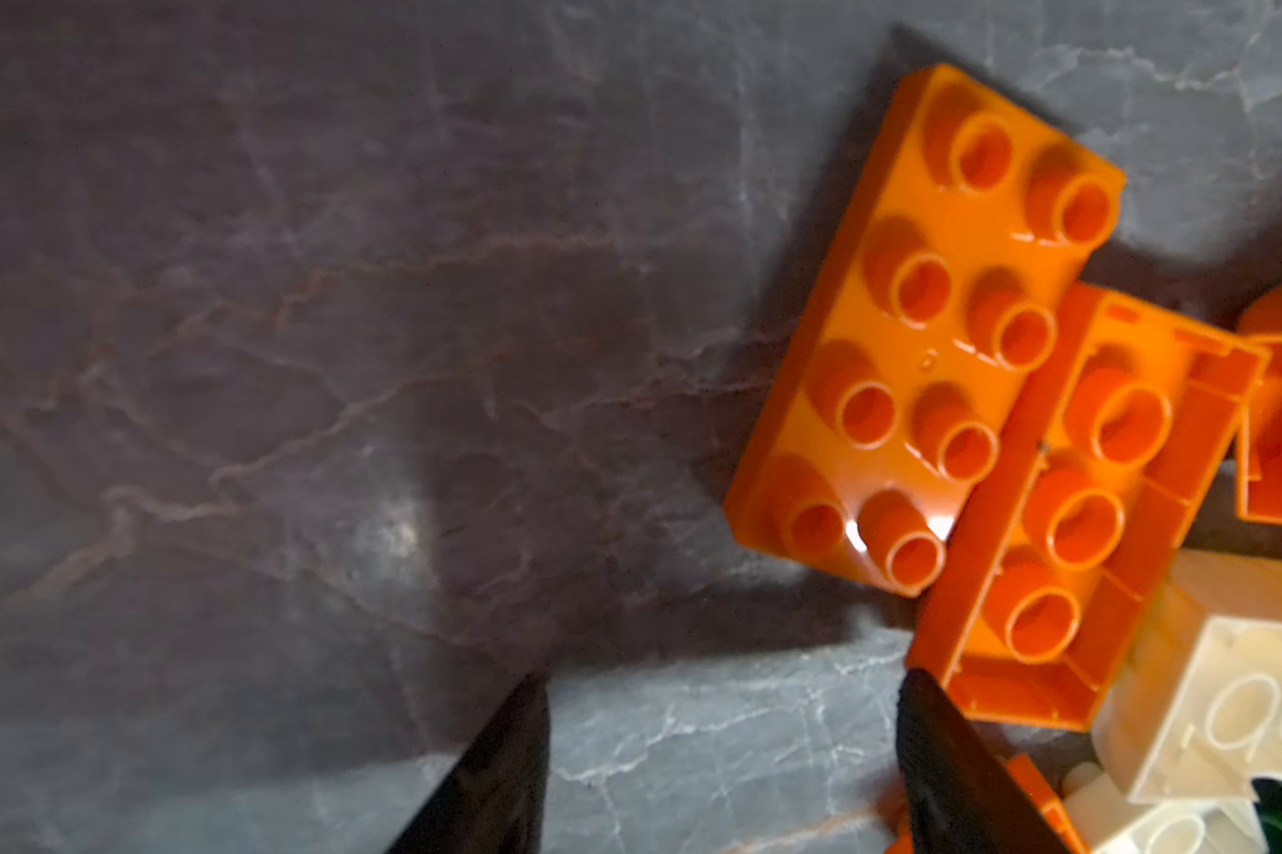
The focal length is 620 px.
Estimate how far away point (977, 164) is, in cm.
7.8
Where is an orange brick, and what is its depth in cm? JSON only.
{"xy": [983, 206], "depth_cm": 7.9}
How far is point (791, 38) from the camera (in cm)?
7.8
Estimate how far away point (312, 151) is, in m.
0.07
